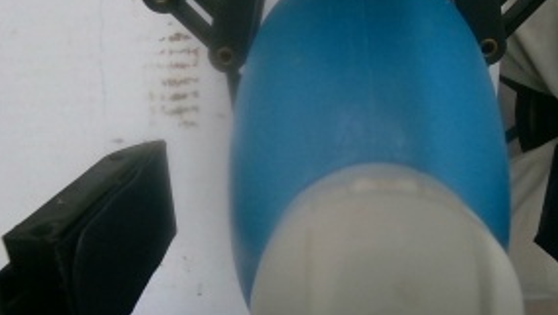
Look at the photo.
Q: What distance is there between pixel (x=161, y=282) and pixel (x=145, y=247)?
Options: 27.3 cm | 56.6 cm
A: 27.3 cm
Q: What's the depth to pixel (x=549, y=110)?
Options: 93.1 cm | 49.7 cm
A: 49.7 cm
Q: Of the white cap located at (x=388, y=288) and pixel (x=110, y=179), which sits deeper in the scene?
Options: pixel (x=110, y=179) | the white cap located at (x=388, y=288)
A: pixel (x=110, y=179)
